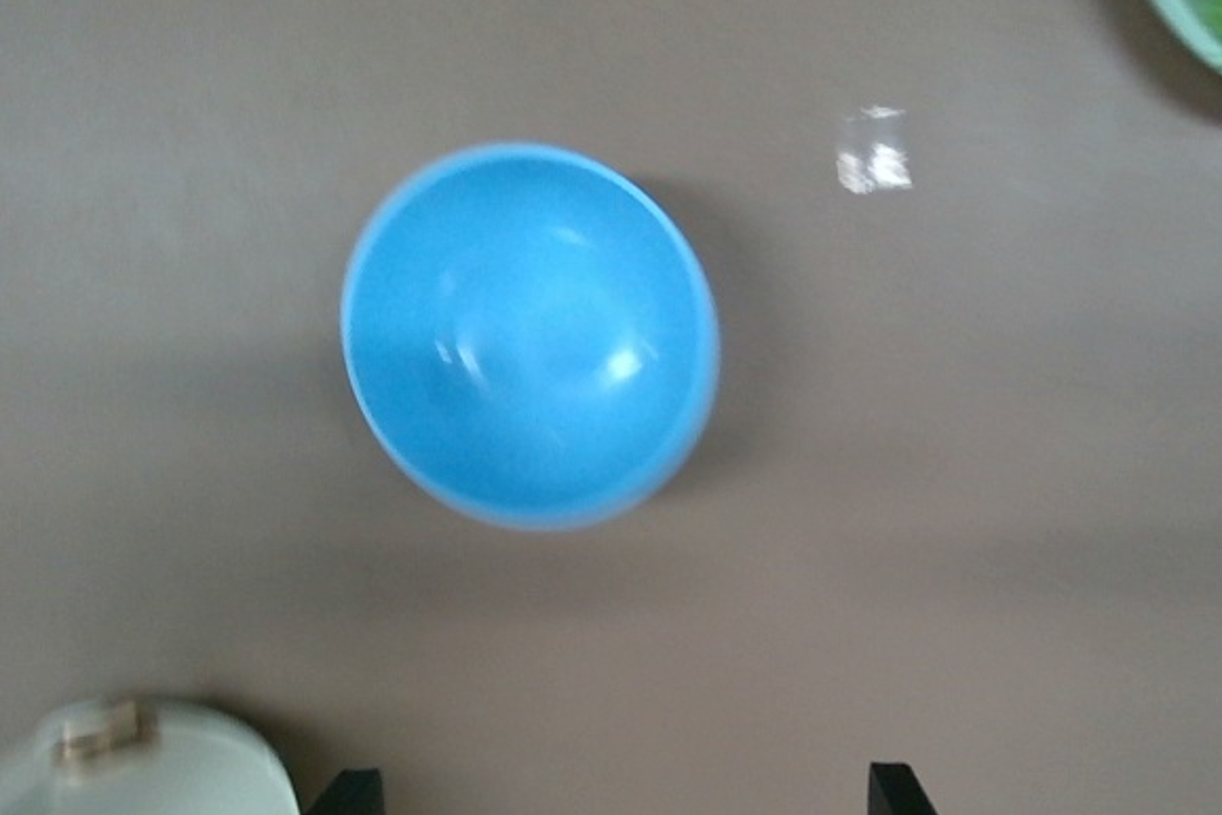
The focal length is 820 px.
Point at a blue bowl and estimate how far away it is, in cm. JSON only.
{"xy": [532, 321], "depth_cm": 35.0}
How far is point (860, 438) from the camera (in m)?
0.356
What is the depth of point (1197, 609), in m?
0.367
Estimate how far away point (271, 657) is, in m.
0.405
